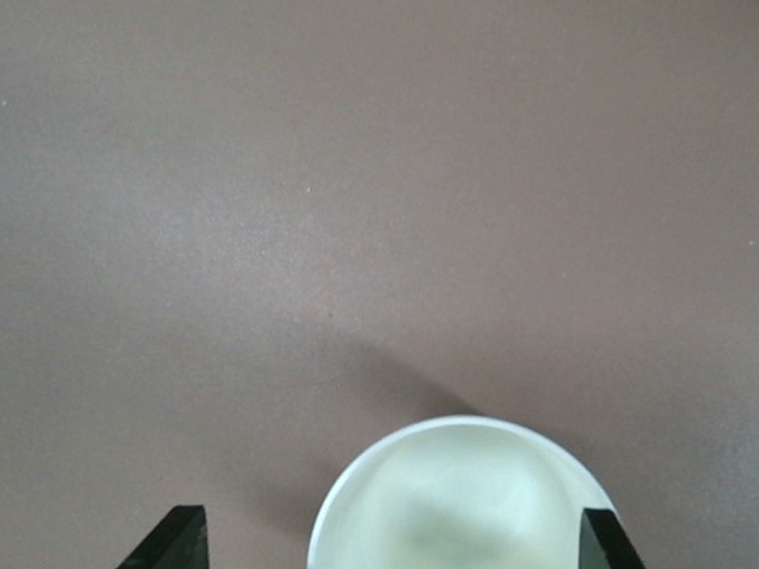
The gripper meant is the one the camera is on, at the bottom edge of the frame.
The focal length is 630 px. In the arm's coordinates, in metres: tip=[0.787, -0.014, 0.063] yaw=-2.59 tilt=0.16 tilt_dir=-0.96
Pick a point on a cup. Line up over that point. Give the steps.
Cup: at (444, 550)
Going straight down, the gripper lands at: (406, 489)
Offset right in the picture: about 0.014 m
Offset up in the picture: about -0.021 m
Picture right, in the arm's axes = (cos(yaw), sin(yaw)) = (cos(-2.59), sin(-2.59)) = (-0.852, -0.524)
Picture up, in the arm's axes = (-sin(yaw), cos(yaw)) = (0.524, -0.852)
Move = offset right * picture right + offset up * picture up = 0.014 * (-0.852, -0.524) + (-0.021) * (0.524, -0.852) = (-0.023, 0.011) m
New position = tip + move = (0.787, -0.014) + (-0.023, 0.011) = (0.764, -0.003) m
Length of the move = sqrt((-0.023)^2 + 0.011^2) = 0.025 m
Lined up already (within 0.02 m)? 0.025 >= 0.02, so no
